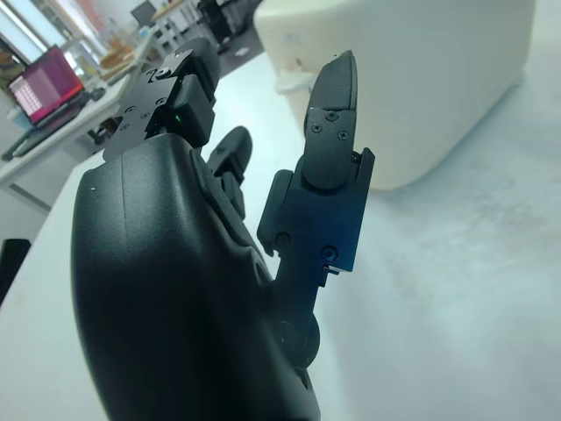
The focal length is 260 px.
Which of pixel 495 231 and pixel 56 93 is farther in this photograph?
pixel 56 93

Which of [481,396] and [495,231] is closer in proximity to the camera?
[481,396]

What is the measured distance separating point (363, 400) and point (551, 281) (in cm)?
12.7

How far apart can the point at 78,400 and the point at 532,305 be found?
15.08 inches

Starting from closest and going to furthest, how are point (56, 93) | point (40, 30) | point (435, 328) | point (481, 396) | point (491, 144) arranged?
point (481, 396), point (435, 328), point (491, 144), point (56, 93), point (40, 30)

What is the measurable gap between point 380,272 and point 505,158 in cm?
13.2

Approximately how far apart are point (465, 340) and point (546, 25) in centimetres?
33.9

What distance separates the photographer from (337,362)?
0.168 metres

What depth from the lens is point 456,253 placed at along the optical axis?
0.574 feet

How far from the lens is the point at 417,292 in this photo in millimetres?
172

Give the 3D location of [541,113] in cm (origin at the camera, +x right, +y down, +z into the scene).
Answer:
(21.8, -7.3, 20.6)

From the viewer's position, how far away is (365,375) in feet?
0.517

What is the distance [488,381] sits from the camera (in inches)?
5.18

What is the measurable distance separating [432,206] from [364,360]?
0.405ft

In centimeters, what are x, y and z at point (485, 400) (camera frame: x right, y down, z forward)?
(10.7, 10.0, 12.8)

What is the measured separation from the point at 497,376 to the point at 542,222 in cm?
10.1

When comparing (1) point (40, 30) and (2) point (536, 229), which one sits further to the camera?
(1) point (40, 30)

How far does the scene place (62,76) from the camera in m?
1.286

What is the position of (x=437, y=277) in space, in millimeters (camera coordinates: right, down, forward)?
(109, 49, 172)

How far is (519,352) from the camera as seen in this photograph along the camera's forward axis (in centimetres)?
13.2

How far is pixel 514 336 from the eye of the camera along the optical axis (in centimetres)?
13.7

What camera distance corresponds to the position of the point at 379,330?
0.554ft

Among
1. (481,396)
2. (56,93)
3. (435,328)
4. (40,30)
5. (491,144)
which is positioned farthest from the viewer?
(40,30)
